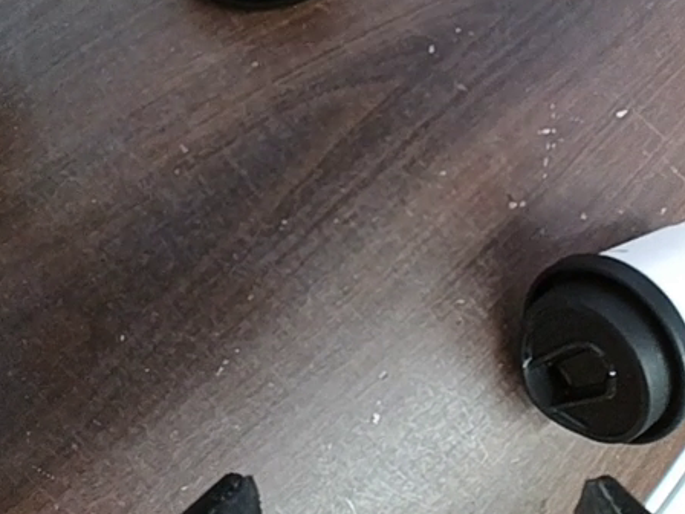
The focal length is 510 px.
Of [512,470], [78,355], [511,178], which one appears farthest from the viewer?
[511,178]

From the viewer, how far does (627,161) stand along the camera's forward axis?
0.263 m

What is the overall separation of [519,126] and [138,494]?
25.3cm

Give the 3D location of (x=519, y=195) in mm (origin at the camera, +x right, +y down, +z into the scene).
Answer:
(88, -31, 245)

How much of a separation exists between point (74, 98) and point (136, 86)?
0.031 m

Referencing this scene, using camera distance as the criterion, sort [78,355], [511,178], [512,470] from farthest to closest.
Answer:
[511,178] → [512,470] → [78,355]

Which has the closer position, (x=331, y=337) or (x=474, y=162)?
(x=331, y=337)

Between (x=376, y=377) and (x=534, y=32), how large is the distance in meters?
0.209

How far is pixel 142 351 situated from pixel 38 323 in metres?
0.049

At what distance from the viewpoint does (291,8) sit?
23.5 cm

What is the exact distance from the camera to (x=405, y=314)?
0.226 m

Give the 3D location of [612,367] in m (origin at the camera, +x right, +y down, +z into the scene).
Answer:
(0.099, 0.042, 0.169)

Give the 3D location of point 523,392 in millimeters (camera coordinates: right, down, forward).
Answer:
(86, 66, 232)

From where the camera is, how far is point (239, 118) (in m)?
0.223

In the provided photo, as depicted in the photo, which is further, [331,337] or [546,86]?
[546,86]

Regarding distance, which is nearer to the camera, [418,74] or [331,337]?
[331,337]

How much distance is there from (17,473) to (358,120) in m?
0.224

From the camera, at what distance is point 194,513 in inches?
3.15

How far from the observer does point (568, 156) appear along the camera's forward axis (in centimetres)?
25.4

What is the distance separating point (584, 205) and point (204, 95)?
0.201 metres

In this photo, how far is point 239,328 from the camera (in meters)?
0.211

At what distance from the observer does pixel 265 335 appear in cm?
21.3

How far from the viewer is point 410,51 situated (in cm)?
24.4
